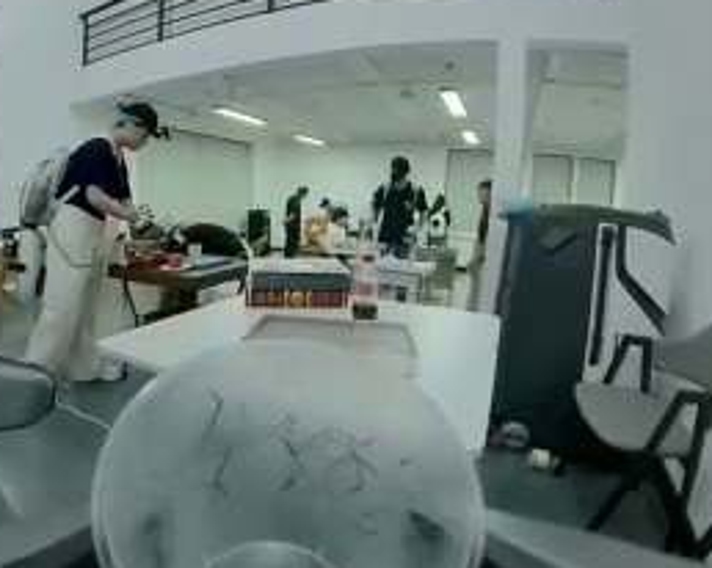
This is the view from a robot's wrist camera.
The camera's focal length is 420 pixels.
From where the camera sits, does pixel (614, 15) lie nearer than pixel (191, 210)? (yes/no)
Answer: Yes.
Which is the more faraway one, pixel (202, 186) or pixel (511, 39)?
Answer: Pixel (202, 186) is more distant.
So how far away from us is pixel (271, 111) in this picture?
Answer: I'd say 5.51 m.
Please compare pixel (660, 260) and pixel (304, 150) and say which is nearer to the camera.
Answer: Pixel (660, 260) is nearer.
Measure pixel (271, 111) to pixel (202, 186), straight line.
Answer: It comes to 1.73 m.
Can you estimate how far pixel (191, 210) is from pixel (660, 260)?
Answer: About 6.21 m.
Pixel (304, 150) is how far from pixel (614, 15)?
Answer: 4.42 m
